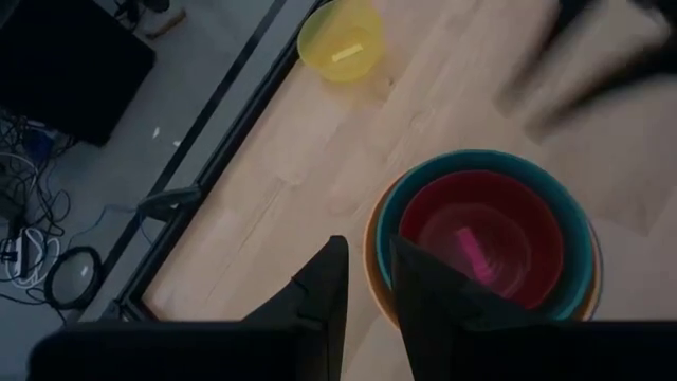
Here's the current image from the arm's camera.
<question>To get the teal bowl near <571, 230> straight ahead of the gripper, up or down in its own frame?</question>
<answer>In the gripper's frame, the vertical direction toward the teal bowl near <571, 230> is down.</answer>
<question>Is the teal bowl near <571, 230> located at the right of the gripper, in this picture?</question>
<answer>Yep</answer>
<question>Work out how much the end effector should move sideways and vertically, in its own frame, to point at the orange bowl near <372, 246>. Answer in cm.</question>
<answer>The gripper should go 1.5 centimeters right and 8.0 centimeters down.</answer>
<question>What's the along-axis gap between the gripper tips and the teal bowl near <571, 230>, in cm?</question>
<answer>13.0 centimeters ahead.</answer>
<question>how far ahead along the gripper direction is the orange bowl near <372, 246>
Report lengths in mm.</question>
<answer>The orange bowl near <372, 246> is 152 millimeters ahead.</answer>
